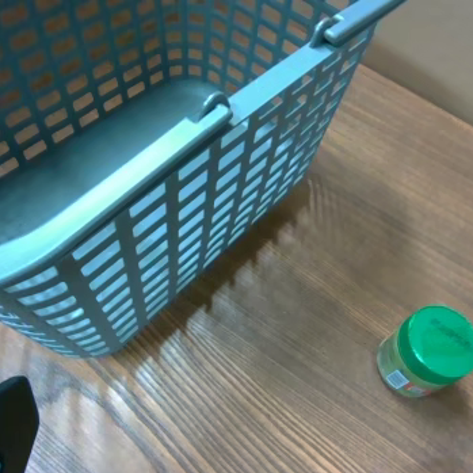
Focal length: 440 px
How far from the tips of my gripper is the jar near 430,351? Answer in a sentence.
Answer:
The jar near 430,351 lies roughly 31.9 cm from the fingertips.
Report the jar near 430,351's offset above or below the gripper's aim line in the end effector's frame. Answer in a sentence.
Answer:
For the arm to point straight at the jar near 430,351, its up/down shift in the gripper's own frame is 17.4 cm down.
